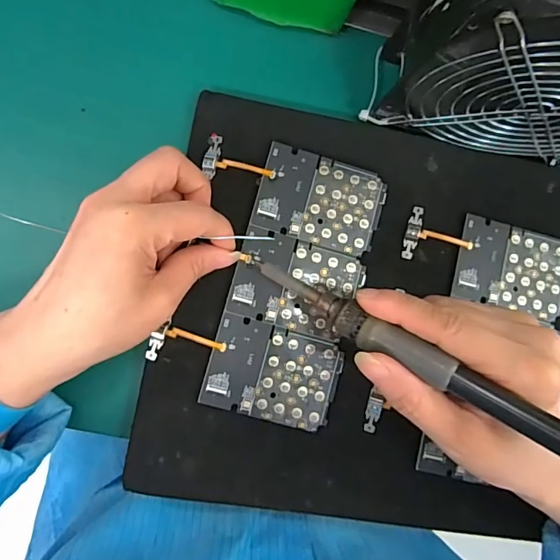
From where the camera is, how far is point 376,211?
29.0cm

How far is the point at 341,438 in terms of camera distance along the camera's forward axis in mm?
291

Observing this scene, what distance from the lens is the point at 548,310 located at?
1.006 ft

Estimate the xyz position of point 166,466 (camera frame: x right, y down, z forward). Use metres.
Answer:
(-0.068, 0.108, 0.277)

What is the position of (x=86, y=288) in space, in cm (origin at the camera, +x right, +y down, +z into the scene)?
(-8.9, 0.3, 20.3)

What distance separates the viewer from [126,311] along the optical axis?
214 mm

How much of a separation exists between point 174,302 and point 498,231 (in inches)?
8.55

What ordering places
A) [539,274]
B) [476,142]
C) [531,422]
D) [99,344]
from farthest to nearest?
1. [539,274]
2. [476,142]
3. [99,344]
4. [531,422]

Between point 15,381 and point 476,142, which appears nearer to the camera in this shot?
point 15,381

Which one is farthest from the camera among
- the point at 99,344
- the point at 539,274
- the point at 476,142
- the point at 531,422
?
the point at 539,274

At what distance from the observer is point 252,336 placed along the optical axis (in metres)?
0.279

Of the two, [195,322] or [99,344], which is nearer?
[99,344]

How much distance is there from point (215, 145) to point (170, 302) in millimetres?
108

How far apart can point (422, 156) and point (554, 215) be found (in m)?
0.103

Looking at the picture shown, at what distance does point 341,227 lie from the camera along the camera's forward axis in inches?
11.26

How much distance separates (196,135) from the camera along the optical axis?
0.909ft

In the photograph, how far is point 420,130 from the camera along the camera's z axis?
288 millimetres

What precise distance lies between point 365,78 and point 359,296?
166 mm

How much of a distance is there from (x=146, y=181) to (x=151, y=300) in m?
0.060

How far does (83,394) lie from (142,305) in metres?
0.093

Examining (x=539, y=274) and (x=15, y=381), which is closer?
(x=15, y=381)

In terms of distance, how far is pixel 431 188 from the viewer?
298mm

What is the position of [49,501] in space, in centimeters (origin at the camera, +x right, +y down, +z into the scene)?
(-21.8, 20.5, 44.0)
